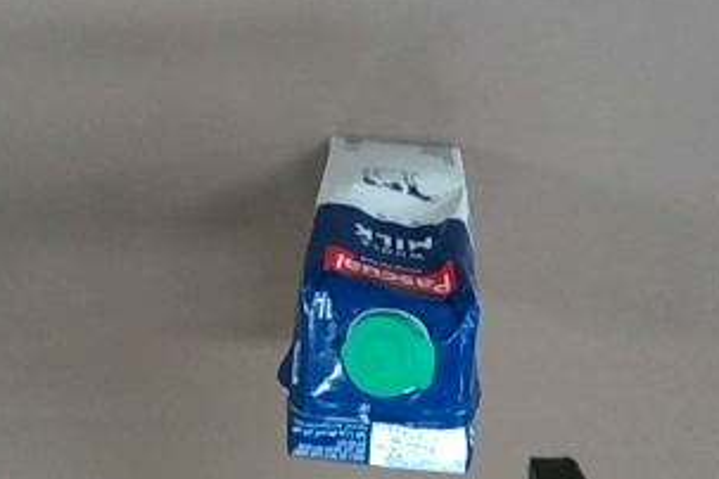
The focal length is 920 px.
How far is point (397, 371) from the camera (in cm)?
34.0
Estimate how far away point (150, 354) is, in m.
0.571
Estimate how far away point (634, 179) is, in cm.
52.6
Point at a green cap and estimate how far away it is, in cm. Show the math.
Pixel: (390, 352)
Edge pixels: (342, 353), (435, 353)
Apparent size = 435 − 342 = 93 px
True size ≈ 3.4 cm
Depth = focal length × true size ÷ apparent size = 920 × 3.4 ÷ 93 = 33.6 cm
